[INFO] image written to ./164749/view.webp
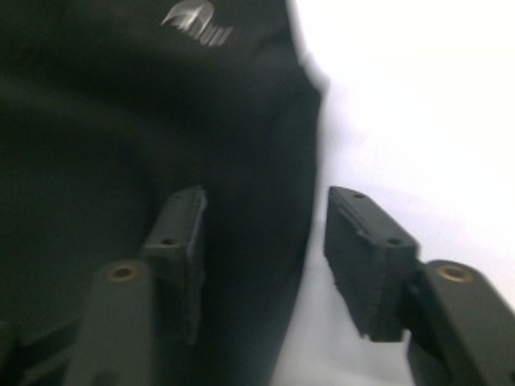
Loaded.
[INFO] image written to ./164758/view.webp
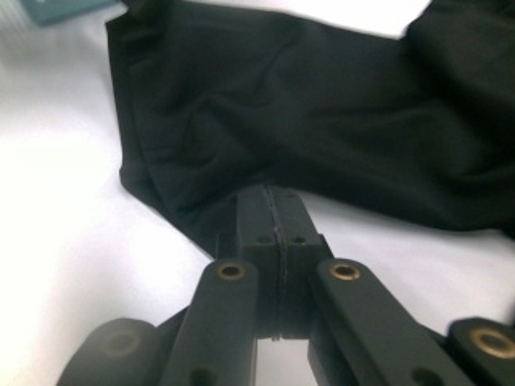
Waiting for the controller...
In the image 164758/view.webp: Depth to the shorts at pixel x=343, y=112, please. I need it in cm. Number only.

20.1

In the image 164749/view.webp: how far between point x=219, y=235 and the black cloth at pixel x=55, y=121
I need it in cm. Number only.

9.4

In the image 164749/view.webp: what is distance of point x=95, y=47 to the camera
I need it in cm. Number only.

16.3

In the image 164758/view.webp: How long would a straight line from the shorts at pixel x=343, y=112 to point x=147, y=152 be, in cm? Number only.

11.1

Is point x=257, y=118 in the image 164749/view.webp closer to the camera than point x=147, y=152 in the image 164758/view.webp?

Yes

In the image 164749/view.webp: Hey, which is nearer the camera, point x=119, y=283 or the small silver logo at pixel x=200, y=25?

point x=119, y=283

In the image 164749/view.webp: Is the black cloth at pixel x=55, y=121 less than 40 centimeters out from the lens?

Yes

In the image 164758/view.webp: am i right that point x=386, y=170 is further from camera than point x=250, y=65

No

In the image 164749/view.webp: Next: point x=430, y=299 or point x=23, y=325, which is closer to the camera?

point x=430, y=299

